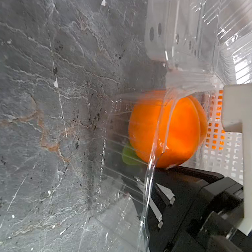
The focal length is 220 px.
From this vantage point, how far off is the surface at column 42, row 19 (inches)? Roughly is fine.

5

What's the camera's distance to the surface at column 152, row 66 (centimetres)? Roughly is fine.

26

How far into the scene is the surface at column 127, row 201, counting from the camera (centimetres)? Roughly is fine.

25

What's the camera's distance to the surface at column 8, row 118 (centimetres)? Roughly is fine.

11

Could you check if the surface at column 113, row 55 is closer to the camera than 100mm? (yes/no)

No

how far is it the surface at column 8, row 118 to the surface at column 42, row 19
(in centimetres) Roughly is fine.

6

